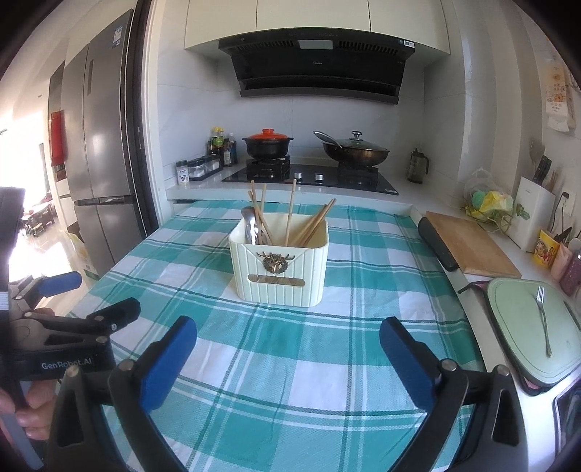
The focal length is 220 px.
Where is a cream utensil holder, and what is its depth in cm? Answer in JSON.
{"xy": [275, 274], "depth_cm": 36.2}
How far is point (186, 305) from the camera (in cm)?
39.0
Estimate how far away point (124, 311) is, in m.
0.126
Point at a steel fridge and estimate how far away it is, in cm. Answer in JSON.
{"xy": [113, 177], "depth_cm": 82.9}
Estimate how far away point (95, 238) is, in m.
1.122
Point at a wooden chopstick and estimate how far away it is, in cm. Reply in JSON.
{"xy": [295, 180], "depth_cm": 42.1}
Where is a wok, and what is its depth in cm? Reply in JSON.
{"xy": [354, 151], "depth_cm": 83.0}
